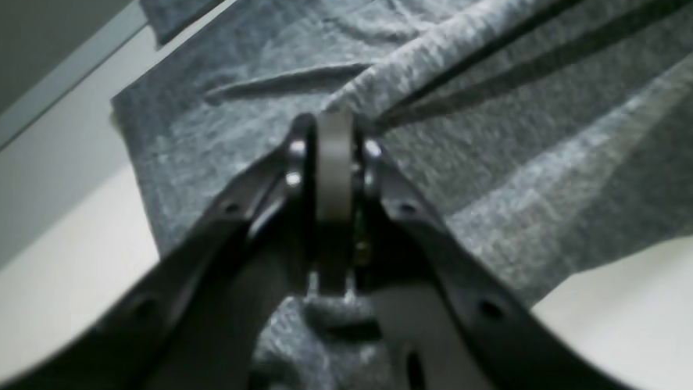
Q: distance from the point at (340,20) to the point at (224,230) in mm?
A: 302 mm.
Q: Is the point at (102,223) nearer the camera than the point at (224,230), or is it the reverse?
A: The point at (224,230).
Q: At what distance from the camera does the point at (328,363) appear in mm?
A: 244 mm.
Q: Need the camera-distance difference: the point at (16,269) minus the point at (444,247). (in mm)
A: 324 mm.
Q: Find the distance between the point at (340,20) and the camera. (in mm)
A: 340 mm.
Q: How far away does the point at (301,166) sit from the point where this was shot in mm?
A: 98 mm.
